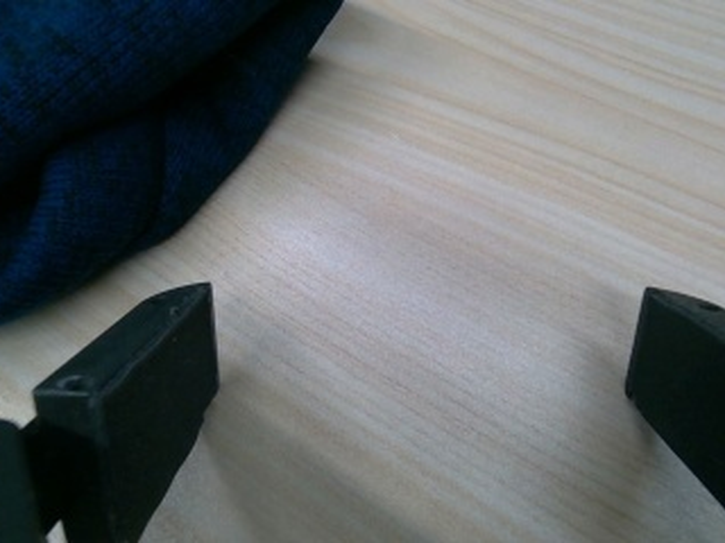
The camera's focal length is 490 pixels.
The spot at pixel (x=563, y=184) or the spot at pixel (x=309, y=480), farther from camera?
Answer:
The spot at pixel (x=563, y=184)
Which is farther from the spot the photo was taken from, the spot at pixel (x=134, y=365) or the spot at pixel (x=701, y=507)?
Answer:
The spot at pixel (x=701, y=507)
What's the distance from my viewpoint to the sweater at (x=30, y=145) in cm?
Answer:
Approx. 10.3cm
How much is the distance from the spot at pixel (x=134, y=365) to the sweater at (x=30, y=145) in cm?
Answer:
Approx. 6.9cm
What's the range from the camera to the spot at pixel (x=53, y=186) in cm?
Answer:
Approx. 10.5cm
